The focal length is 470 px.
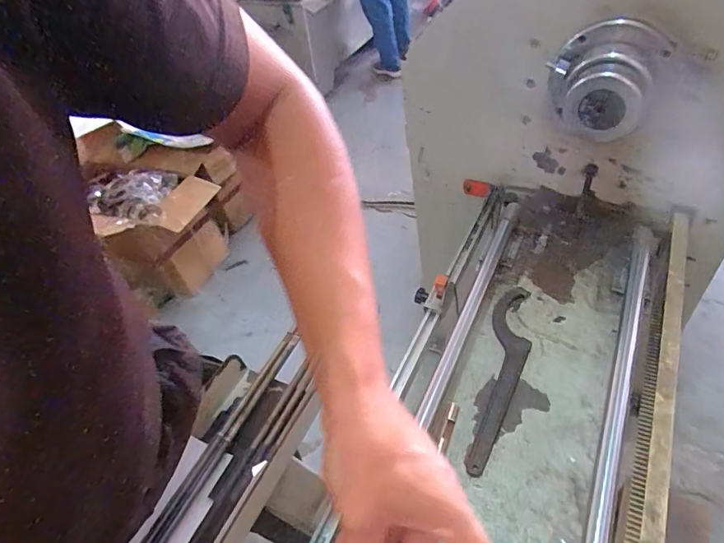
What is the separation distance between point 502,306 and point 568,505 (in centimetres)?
31.9

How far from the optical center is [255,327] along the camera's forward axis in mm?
1911

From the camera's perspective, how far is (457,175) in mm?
1054

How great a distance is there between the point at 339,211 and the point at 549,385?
49.7 cm

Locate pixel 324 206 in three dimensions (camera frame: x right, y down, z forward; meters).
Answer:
(-0.025, -0.046, 0.330)

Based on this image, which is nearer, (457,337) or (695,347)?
(457,337)

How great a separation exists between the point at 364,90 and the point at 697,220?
189.7 centimetres

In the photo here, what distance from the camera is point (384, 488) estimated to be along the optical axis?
26.6 centimetres

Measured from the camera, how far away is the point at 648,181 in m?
0.815

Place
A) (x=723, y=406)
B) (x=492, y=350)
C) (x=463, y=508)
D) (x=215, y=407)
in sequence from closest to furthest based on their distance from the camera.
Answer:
1. (x=463, y=508)
2. (x=215, y=407)
3. (x=492, y=350)
4. (x=723, y=406)

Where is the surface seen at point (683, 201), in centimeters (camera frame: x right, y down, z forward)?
(58.5, -12.7, 80.8)

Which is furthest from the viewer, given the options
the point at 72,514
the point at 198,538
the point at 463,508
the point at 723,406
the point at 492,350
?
the point at 723,406

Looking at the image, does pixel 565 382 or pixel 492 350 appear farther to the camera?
pixel 492 350

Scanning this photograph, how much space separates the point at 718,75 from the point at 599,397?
50.7cm

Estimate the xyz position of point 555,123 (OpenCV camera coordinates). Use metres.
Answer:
(0.354, -0.269, 0.826)

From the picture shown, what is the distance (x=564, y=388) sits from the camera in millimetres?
660

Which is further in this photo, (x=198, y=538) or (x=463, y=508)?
(x=198, y=538)

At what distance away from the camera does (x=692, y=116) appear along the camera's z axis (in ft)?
2.308

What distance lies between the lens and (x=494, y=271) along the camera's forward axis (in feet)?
2.737

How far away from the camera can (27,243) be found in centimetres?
33.5

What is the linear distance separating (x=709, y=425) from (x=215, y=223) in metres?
1.769

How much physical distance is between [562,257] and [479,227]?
174 millimetres

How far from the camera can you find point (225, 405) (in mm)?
645
